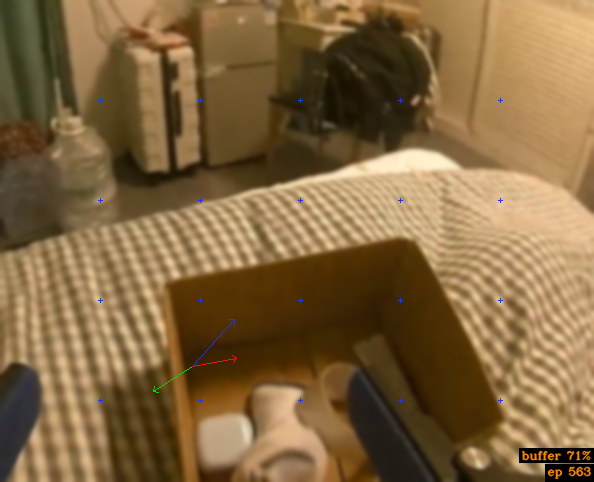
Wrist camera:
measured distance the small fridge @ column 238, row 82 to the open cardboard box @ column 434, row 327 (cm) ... 175
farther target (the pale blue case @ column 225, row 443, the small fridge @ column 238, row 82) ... small fridge
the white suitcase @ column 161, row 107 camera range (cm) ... 168
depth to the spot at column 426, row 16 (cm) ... 254
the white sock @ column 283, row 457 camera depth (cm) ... 24
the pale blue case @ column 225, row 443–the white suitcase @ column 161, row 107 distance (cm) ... 164
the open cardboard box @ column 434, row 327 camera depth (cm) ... 34
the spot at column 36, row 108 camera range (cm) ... 178
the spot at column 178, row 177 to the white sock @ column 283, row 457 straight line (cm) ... 183
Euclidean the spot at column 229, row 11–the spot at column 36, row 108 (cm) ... 107
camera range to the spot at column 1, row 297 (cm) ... 35
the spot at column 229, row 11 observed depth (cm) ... 168
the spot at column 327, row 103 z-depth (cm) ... 141
